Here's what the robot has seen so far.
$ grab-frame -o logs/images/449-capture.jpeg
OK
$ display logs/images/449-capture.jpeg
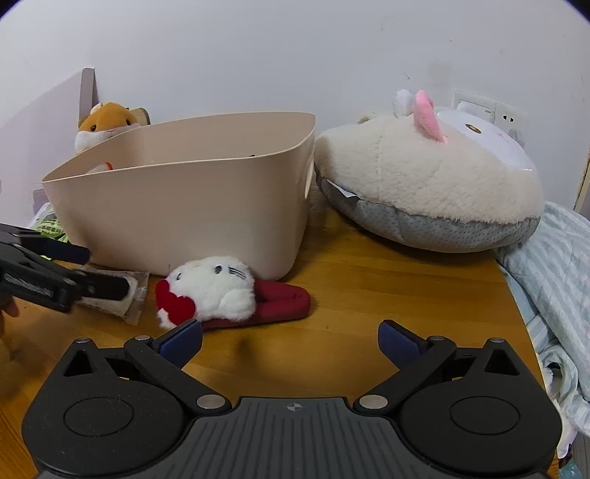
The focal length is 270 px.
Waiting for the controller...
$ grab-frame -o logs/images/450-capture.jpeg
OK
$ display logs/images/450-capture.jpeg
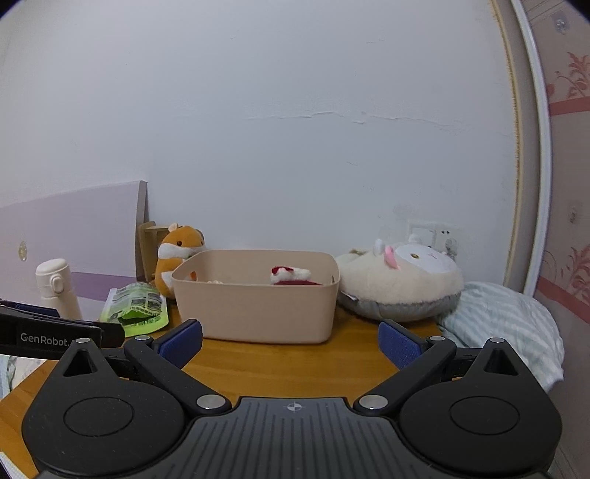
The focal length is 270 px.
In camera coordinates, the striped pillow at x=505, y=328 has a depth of 0.424 m.
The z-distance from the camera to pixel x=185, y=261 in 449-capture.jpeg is 0.213 m.
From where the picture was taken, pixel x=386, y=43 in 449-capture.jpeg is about 0.340 m away.
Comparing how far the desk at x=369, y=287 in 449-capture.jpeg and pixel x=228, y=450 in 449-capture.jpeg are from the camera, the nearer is pixel x=228, y=450 in 449-capture.jpeg.
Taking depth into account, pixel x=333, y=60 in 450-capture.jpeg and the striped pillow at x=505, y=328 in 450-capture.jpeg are 0.785 m apart.
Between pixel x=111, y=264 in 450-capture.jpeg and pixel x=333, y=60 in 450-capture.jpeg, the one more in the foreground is pixel x=333, y=60 in 450-capture.jpeg.
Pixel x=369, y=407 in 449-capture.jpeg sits 0.056 m from the camera.
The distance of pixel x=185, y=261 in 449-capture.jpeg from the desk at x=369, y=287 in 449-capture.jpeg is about 0.159 m.
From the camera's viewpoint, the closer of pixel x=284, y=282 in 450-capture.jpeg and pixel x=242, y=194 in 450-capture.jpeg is pixel x=284, y=282 in 450-capture.jpeg.
